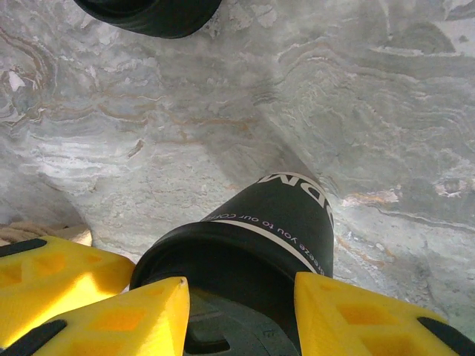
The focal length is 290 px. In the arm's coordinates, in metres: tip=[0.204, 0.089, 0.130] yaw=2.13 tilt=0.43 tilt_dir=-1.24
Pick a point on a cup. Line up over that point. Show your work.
Cup: at (286, 215)
Spot straight below the gripper: (244, 283)
Offset right in the picture ≈ 0.001 m
Offset up in the picture ≈ 0.004 m
Picture right, in the arm's axes = (cos(yaw), sin(yaw)) = (cos(2.13), sin(2.13)) = (-0.531, 0.848)
Picture up, in the arm's axes = (-sin(yaw), cos(yaw)) = (-0.848, -0.531)
Move = offset right × picture right + offset up × picture up = 0.001 × (-0.531, 0.848) + 0.004 × (-0.848, -0.531) = (-0.004, -0.001) m
New position = tip + move = (0.204, 0.089) + (-0.004, -0.001) = (0.200, 0.088) m
Length of the move = √((-0.004)² + (-0.001)²) = 0.004 m
Lined up before moving (within 0.02 m)? 0.004 < 0.02, so yes
